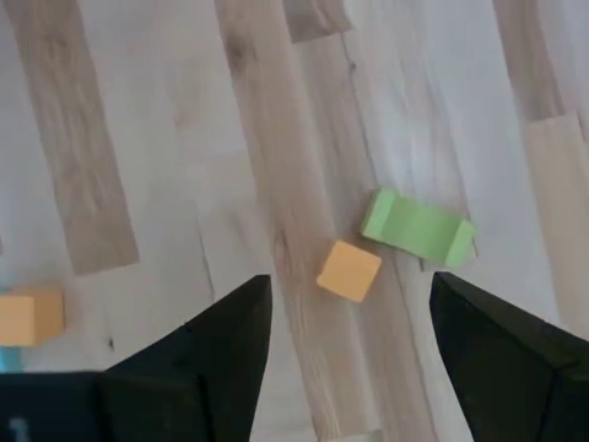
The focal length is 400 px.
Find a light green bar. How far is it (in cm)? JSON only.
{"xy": [416, 230], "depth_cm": 24.7}
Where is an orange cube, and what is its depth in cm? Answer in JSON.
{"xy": [349, 270], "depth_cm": 23.1}
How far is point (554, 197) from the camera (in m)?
0.258
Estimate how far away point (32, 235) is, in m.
0.264
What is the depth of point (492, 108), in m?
0.256
